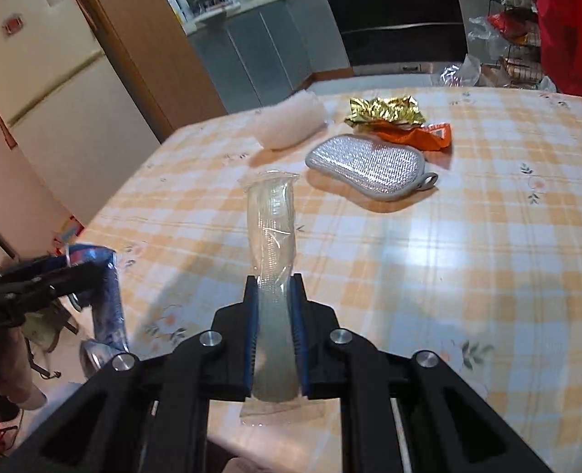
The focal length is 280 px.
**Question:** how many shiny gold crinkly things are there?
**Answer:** there's one shiny gold crinkly thing.

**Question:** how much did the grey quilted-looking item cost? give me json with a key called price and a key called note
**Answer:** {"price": null, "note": "can't tell the price from a photo"}

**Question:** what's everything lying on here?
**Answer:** a table with a pale checked covering

**Question:** How far is the point at (407, 157) from where the picture was taken? Report lengths in millimeters. Just the number.
**Answer:** 299

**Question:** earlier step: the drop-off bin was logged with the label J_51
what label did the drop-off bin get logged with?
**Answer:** J_51

